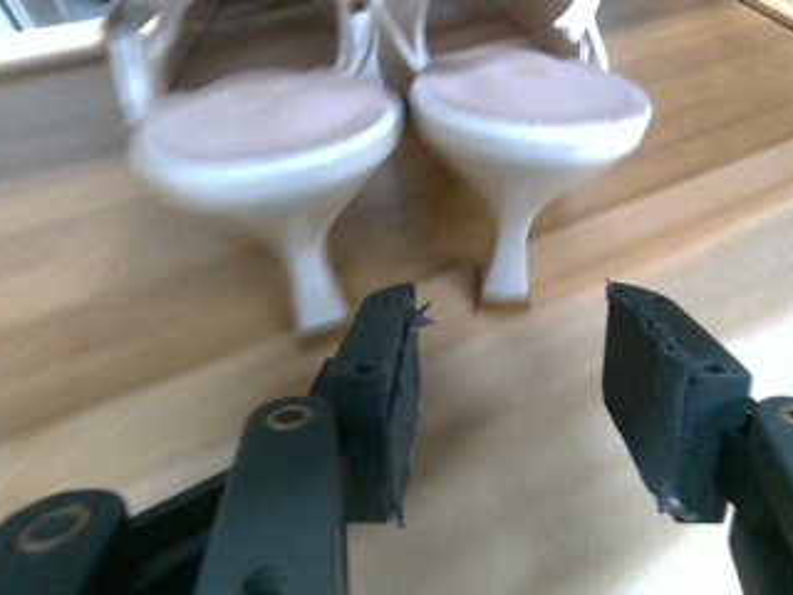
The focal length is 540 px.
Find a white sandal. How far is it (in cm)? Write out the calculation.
Location: (256, 149)
Edges: (157, 187), (383, 159)
Size in pixels = √((383 - 157)² + (187 - 159)²) = 228 px
Actual size ≈ 4.0 cm
Depth = focal length × actual size / size in pixels = 540 × 4.0 / 228 = 9.5 cm
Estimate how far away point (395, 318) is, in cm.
8.9
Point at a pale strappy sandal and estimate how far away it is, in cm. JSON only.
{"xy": [531, 117], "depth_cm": 13.5}
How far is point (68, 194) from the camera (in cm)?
18.8
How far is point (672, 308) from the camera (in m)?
0.090
